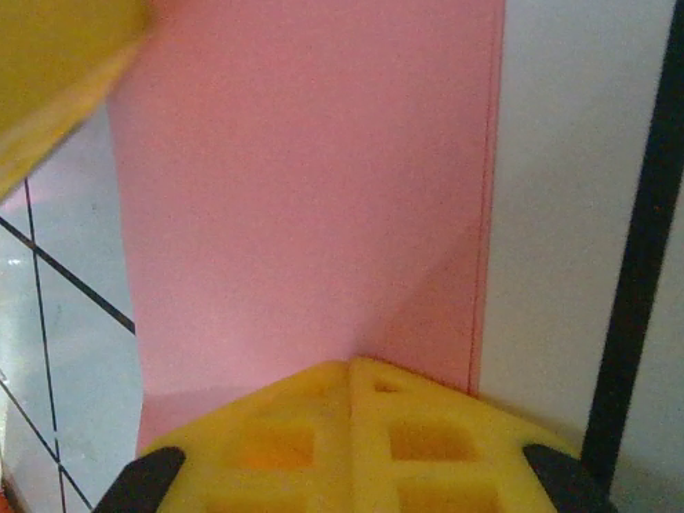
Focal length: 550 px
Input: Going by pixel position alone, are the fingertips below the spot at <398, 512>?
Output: no
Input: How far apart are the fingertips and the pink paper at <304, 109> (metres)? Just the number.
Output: 0.048
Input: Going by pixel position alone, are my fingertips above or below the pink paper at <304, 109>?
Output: below
